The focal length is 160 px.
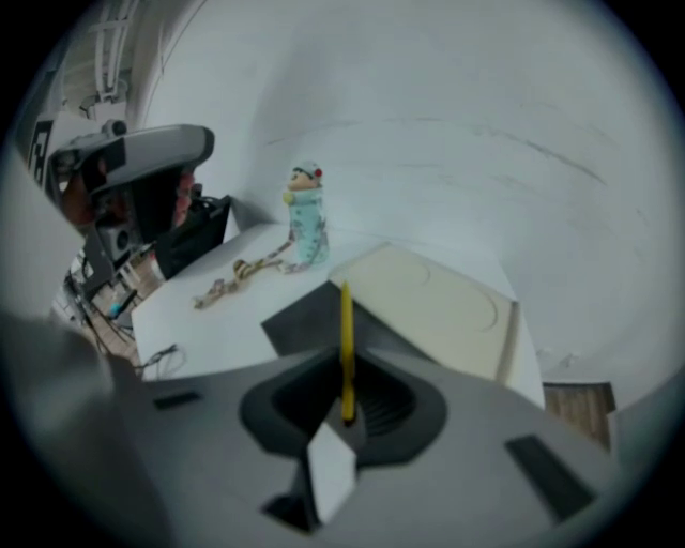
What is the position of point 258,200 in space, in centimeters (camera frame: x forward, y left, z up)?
(62.7, 38.7, 30.4)

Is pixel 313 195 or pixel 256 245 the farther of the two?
pixel 256 245

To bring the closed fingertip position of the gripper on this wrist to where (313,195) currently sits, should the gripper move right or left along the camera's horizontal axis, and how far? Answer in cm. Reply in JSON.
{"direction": "left", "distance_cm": 5.7}

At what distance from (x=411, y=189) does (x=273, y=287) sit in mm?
408

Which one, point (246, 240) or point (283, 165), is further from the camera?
point (246, 240)

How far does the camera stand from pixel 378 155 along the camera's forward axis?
35.5cm

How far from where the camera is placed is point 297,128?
38.4 centimetres

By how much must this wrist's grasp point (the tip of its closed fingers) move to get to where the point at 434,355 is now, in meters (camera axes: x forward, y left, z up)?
(0.028, -0.093, -0.032)

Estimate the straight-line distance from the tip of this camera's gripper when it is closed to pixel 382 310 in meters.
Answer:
0.09

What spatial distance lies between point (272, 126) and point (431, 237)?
619 mm

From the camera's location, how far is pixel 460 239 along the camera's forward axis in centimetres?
37.9

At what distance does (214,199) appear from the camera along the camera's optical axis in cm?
50.8

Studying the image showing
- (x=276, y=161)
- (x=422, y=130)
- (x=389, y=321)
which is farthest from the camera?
(x=276, y=161)

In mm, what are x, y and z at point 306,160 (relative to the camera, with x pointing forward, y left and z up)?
(437, 123, 341)

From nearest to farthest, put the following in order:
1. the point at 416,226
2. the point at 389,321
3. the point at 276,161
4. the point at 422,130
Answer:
the point at 389,321
the point at 422,130
the point at 416,226
the point at 276,161

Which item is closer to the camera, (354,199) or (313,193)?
(313,193)

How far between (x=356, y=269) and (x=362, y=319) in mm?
84

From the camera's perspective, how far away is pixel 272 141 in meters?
0.44

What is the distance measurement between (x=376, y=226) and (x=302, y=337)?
398 mm

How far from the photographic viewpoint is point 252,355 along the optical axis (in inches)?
8.09

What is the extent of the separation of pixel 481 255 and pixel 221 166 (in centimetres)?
113.6

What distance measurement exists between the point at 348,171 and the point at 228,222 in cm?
84.0

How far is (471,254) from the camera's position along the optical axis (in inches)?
15.07

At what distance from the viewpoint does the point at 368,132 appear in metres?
0.33

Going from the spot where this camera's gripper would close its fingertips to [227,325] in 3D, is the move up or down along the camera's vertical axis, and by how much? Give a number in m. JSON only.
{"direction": "down", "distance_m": 0.051}

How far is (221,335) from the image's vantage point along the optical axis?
231 millimetres

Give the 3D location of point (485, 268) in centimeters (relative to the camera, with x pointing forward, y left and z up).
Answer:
(33.6, -35.6, 0.3)
